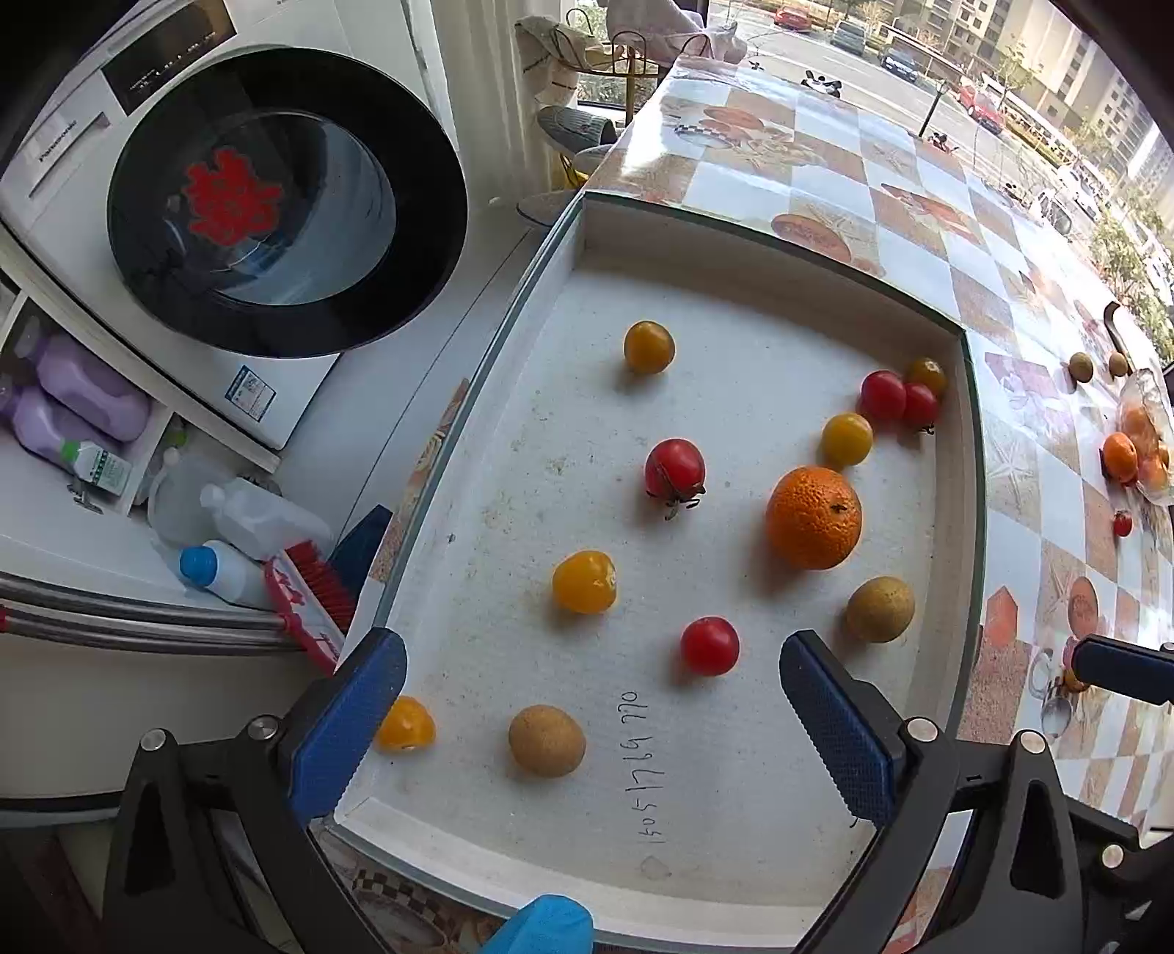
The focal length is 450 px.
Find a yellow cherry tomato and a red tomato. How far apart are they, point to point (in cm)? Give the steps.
Yellow cherry tomato: pixel (585, 577), depth ≈ 14.7 cm
Red tomato: pixel (706, 641), depth ≈ 13.9 cm
Gap across the image ≈ 4.4 cm
Depth gap = 14.7 - 13.9 = 0.8 cm
Total distance = √(gap across the image² + depth gap²) = √(4.4² + 0.8²) = 4.5 cm
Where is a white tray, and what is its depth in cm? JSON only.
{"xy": [752, 839], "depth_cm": 13.1}
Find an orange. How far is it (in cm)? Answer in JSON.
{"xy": [813, 511], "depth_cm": 13.8}
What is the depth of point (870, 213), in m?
0.232
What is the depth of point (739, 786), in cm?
13.8
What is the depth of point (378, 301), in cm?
51.8
